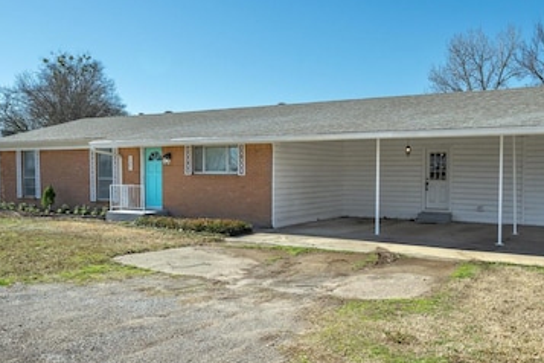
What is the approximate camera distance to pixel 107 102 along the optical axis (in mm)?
42737

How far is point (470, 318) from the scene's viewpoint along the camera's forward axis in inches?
216

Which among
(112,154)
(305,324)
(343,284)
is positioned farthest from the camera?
(112,154)

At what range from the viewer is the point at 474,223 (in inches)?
560

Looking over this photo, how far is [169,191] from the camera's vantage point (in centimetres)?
1597

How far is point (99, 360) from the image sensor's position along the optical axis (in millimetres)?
4455

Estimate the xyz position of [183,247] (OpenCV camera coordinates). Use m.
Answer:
(-1.88, 1.43, 11.01)

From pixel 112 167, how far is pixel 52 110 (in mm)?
25546

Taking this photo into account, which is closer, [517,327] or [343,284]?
[517,327]

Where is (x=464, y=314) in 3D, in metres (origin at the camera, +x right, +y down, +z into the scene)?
(2.16, 1.50, 5.61)

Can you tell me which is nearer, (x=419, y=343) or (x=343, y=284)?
(x=419, y=343)

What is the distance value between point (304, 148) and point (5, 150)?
13217 mm

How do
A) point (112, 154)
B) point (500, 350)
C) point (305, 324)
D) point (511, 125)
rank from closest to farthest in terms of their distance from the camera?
point (500, 350)
point (305, 324)
point (511, 125)
point (112, 154)

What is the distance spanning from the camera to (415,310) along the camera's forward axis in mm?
5841

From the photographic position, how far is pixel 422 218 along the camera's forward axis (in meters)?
14.7

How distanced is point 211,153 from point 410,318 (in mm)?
10454

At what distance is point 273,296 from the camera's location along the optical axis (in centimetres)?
673

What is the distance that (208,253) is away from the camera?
10.2 metres

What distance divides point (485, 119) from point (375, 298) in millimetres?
6230

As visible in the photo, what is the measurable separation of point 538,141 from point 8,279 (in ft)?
41.4

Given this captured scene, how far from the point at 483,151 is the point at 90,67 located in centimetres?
3619

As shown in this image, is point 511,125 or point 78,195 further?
point 78,195

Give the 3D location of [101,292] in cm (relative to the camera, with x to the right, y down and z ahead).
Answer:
(-231, 151, 703)
